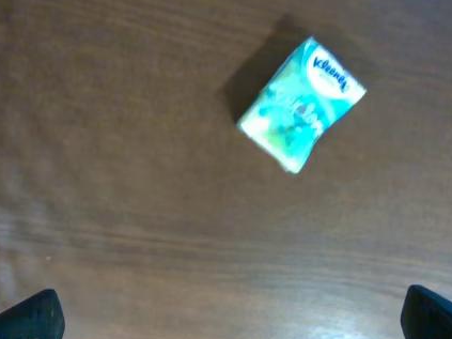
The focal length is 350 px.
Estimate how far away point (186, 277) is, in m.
0.272
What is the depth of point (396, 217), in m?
0.274
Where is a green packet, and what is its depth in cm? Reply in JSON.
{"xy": [311, 93], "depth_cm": 22.6}
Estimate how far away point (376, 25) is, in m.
0.250
